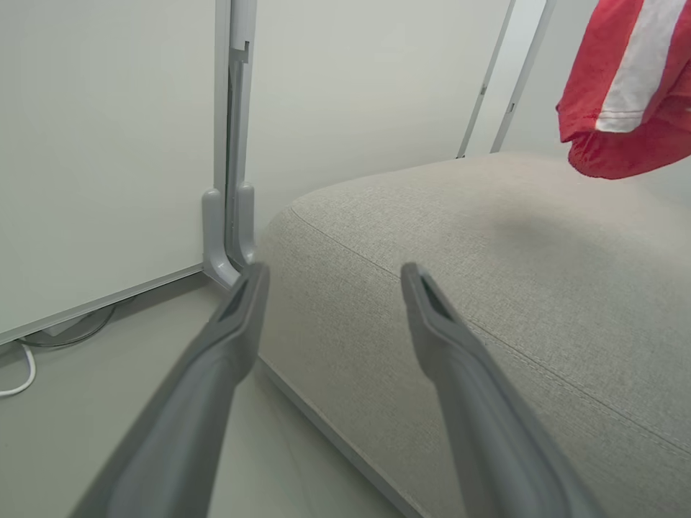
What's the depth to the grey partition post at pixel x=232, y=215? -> 73.9 centimetres
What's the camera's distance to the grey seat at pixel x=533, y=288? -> 32.4 centimetres
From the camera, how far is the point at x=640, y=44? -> 25.6 centimetres
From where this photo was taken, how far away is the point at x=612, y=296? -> 32.6 centimetres
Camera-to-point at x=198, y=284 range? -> 80.4 centimetres
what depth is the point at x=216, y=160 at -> 64.9 centimetres
